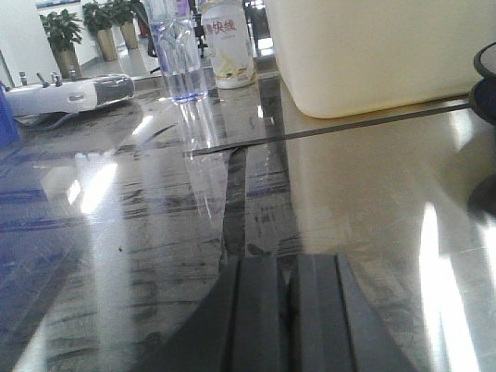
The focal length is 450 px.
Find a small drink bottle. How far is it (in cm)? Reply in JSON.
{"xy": [227, 42], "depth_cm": 67.2}
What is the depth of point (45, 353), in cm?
22.9
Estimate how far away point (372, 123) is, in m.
0.461
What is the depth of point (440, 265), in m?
0.245
